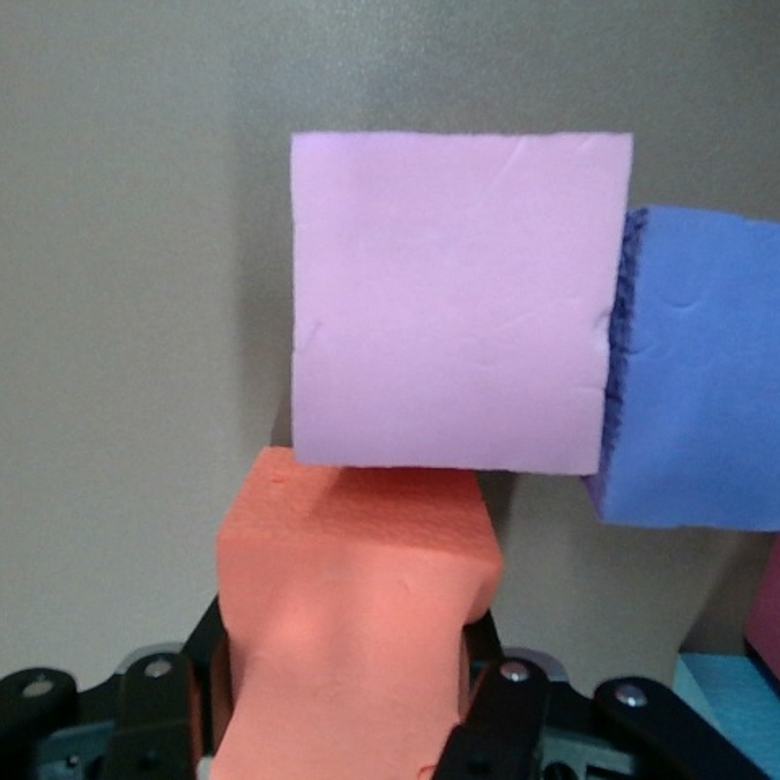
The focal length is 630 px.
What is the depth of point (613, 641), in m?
0.191
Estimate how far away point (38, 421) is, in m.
0.188
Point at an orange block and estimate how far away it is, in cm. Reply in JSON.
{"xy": [356, 572], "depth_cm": 12.3}
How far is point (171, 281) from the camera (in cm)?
17.5
